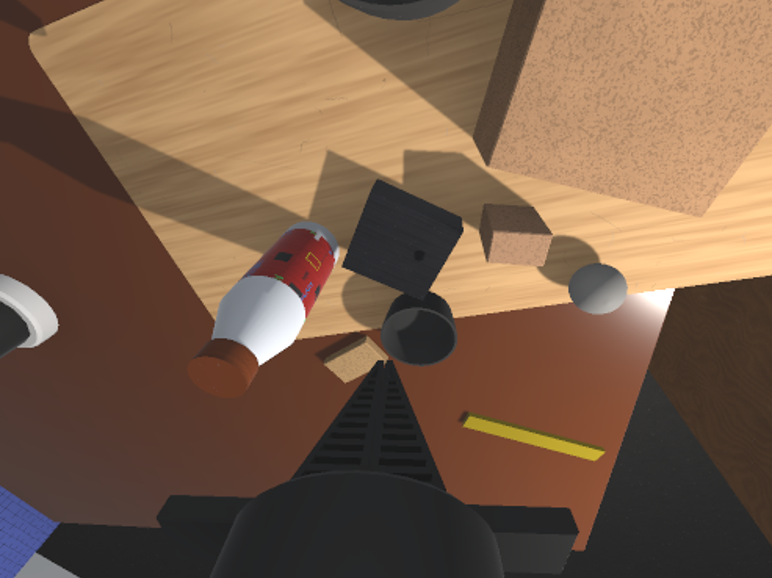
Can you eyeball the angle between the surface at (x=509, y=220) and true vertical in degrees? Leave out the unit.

0

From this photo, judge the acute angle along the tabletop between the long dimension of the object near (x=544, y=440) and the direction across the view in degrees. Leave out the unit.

14

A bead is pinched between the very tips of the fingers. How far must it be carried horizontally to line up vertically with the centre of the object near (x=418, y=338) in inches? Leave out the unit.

3.6

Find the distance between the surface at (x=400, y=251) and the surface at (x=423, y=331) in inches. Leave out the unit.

4.1

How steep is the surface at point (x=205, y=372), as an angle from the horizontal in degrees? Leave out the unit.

0

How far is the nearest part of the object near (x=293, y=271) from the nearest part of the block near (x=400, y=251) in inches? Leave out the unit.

0.3

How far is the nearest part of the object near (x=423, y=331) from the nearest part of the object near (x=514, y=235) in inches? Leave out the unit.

2.6

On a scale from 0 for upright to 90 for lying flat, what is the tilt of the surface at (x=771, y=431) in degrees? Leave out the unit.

0

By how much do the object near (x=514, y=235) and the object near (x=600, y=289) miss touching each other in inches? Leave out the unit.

1.8

